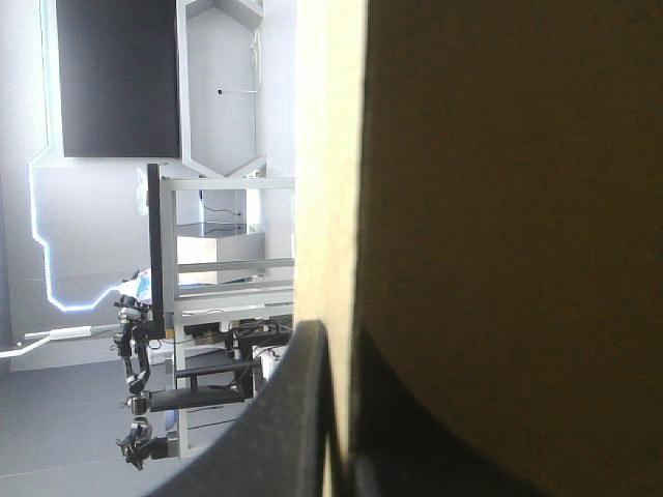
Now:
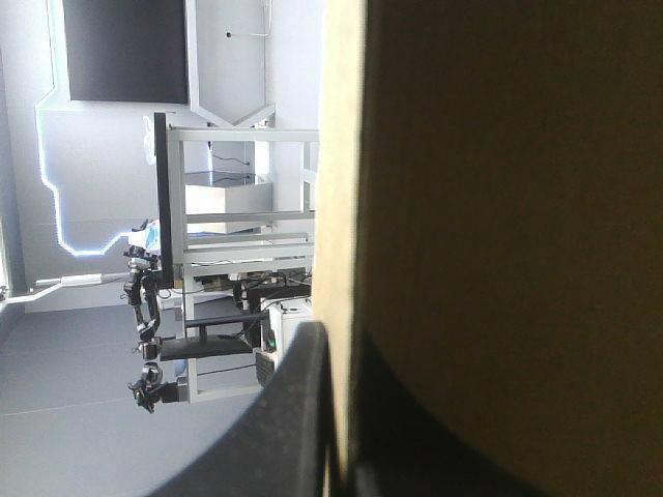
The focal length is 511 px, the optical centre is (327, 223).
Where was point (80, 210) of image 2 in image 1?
[70, 264]
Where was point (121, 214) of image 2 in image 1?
[112, 268]
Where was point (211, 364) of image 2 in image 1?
[202, 417]
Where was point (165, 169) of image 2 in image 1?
[157, 218]
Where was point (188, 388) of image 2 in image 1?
[178, 443]
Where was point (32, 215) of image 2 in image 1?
[22, 271]
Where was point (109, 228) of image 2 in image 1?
[99, 282]
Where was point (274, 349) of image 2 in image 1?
hidden
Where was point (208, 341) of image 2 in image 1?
[199, 391]
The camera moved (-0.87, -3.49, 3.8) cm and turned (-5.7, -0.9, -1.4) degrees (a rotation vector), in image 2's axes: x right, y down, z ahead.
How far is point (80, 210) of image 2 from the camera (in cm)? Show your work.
In image 1: (70, 264)
Lens distortion: small
With the camera's turn undone = (70, 264) rotated by (5.7, 0.9, 1.4) degrees = (80, 207)
Parallax in y = 207 − 210 = -3 px, too small to triangulate
Depth ≈ 500.7 cm
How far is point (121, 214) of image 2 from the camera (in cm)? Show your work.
In image 1: (112, 268)
Lens distortion: small
With the camera's turn undone = (112, 268) rotated by (5.7, 0.9, 1.4) degrees = (122, 212)
Parallax in y = 212 − 214 = -2 px, too small to triangulate
Depth ≈ 511.2 cm
